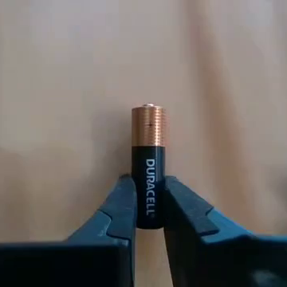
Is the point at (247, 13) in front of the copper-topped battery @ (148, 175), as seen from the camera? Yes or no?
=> no
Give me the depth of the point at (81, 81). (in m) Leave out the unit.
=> 0.112
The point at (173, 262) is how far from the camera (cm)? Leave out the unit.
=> 8.2
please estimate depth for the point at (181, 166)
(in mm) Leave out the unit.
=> 114
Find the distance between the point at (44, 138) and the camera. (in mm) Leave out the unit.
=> 108
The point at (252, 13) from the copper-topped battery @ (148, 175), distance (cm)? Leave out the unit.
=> 9.3
